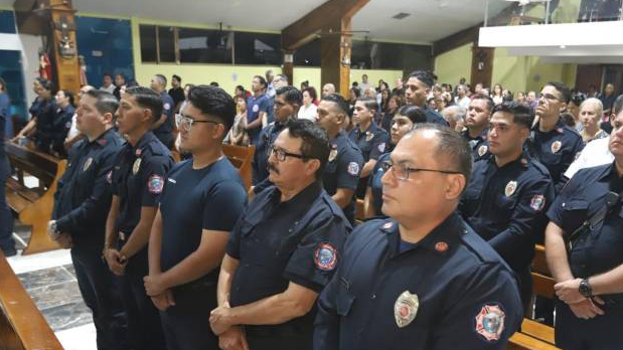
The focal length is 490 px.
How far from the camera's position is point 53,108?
6.17 metres

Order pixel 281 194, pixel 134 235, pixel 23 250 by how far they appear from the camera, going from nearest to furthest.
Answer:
pixel 281 194 < pixel 134 235 < pixel 23 250

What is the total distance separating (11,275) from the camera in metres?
1.94

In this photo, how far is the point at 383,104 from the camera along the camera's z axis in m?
8.18

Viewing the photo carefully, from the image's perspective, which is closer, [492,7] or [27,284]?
[27,284]

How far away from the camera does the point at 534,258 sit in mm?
2569

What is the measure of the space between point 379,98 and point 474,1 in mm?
5459

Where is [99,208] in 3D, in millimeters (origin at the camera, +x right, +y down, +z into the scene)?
(-1096, 175, 2584)

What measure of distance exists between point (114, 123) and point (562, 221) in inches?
95.1

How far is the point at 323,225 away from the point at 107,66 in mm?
10839

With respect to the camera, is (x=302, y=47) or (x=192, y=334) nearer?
(x=192, y=334)

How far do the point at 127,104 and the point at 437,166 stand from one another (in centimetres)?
180

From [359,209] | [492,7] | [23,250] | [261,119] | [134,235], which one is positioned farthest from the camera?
[492,7]

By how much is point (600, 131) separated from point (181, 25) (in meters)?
10.6

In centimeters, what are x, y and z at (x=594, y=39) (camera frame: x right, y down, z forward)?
(552, -264, 927)

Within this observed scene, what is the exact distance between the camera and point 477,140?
3.07 m

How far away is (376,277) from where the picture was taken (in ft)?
4.25

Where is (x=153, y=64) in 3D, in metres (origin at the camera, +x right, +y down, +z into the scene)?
(-3.73, -2.61, 11.78)

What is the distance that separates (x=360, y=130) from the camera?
4.16 metres

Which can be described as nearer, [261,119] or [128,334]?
[128,334]

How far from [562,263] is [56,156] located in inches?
226

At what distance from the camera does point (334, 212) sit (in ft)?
5.52

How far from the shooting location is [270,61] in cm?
1373
